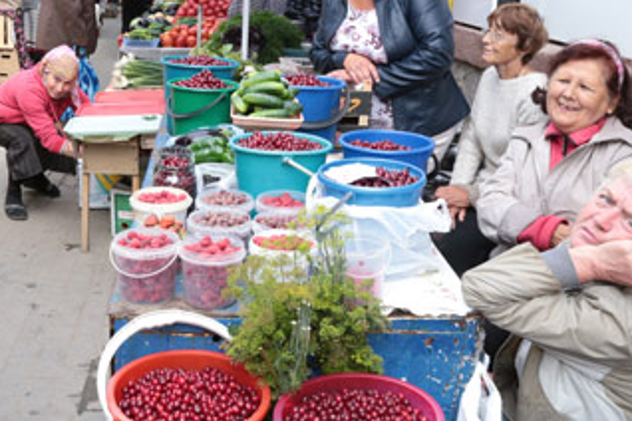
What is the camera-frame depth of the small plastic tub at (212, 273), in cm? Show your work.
Opposite edges: (210, 234), (210, 311)
True size parallel to the image plane ≈ 23.0 cm
Apparent size = 311 - 234 = 77 px
Focal length ≈ 770 px
Depth = focal length × true size / apparent size = 770 × 23.0 / 77 = 230.0 cm
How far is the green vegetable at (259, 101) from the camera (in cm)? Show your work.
Opposite edges: (233, 102), (285, 102)
True size parallel to the image plane ≈ 24.3 cm
Apparent size = 285 - 233 = 52 px
Depth = focal length × true size / apparent size = 770 × 24.3 / 52 = 359.8 cm
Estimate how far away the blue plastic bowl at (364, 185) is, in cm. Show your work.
Opposite edges: (316, 180), (425, 182)
True size parallel to the image plane ≈ 35.8 cm
Apparent size = √((425 - 316)² + (182 - 180)²) = 109 px
Depth = focal length × true size / apparent size = 770 × 35.8 / 109 = 252.9 cm
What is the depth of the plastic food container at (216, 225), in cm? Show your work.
Opposite edges: (186, 220), (253, 227)
True size parallel to the image plane ≈ 21.5 cm
Apparent size = √((253 - 186)² + (227 - 220)²) = 67 px
Depth = focal length × true size / apparent size = 770 × 21.5 / 67 = 247.1 cm
